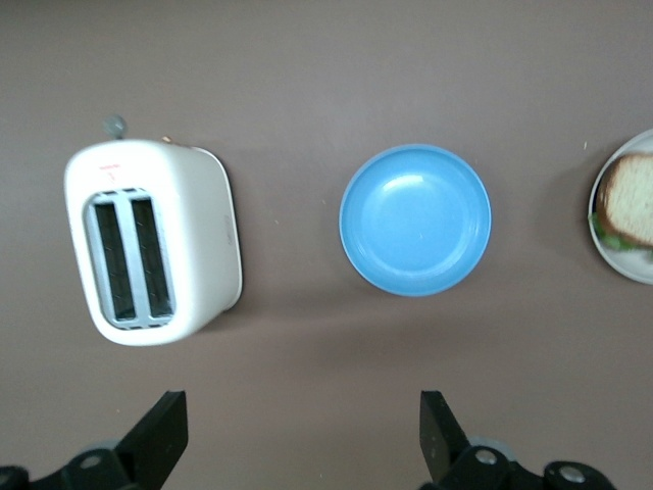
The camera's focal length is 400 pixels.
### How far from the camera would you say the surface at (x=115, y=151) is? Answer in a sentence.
It's 15.8 inches away.

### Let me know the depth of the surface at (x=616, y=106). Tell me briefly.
Somewhere near 19.9 inches.

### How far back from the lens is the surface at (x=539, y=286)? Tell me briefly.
About 21.5 inches.

